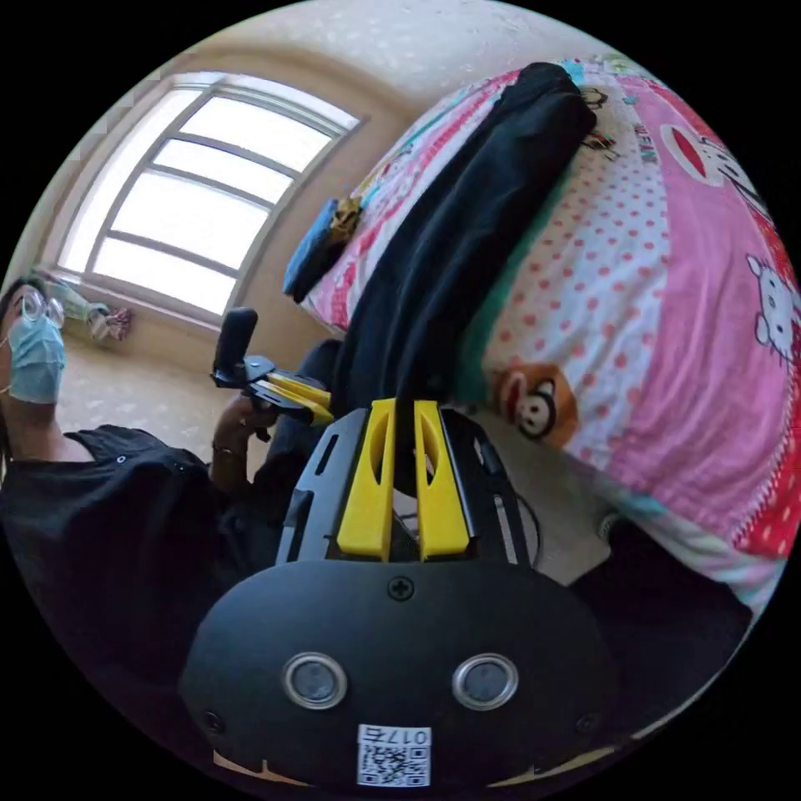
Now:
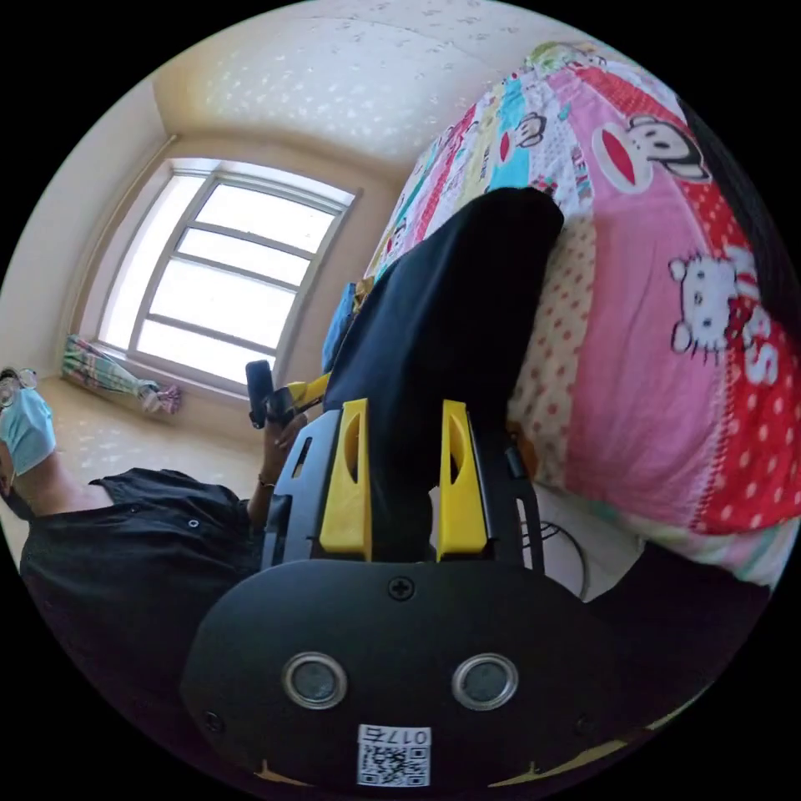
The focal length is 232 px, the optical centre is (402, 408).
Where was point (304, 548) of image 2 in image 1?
on the gripper
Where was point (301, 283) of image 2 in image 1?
[279, 200]
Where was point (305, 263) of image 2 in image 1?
[288, 180]
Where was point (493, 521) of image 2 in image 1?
on the gripper
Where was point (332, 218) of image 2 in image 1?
[329, 139]
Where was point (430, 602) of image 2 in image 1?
on the gripper
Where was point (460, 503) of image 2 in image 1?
moved
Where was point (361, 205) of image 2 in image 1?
[364, 130]
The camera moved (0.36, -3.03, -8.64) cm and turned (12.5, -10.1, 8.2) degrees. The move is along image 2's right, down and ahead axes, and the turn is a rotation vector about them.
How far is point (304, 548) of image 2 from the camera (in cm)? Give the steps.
In image 1: it moves with the camera, so can't triangulate
Estimated depth ≈ 5.7 cm
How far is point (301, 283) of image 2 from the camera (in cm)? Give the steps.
In image 1: (279, 200)
Lens distortion: too large to triangulate
Estimated depth ≈ 154.1 cm
